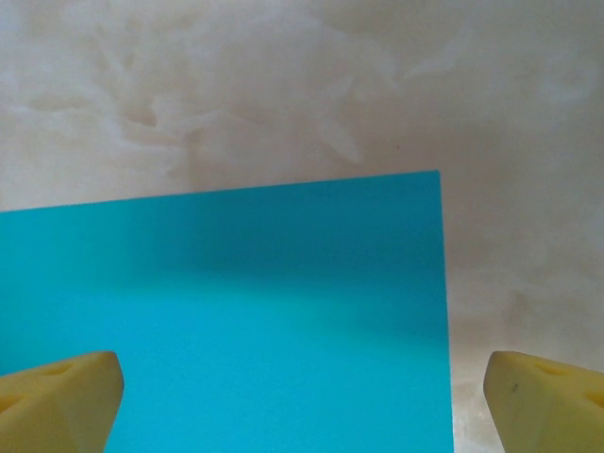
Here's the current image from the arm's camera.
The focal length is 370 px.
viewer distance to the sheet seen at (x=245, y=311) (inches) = 4.9
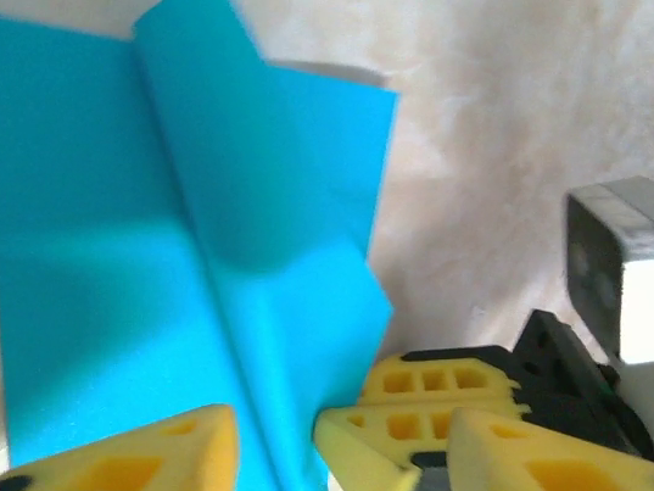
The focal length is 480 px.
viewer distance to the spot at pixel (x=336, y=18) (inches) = 4.7
